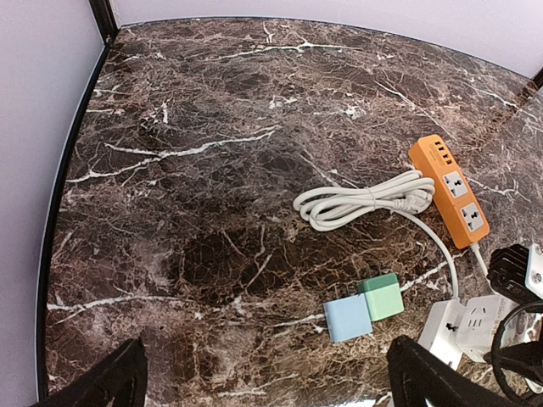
> Verify: the point at [373, 113] has smaller depth from the camera than the point at [370, 316].
No.
> Which object lies further away from the lens, the point at [436, 269] or the point at [477, 342]?
The point at [436, 269].
> The point at [90, 195] is less than 600 mm from camera, true?
Yes.
> How far is the point at [436, 269] located from the point at [373, 113]?
240 mm.
> i need the depth for the point at [498, 57]
538 mm.
> What distance separates the point at [416, 94] from the camera?
433 mm.
> So how far is the point at [477, 342] from the point at [90, 195]?
452 mm.
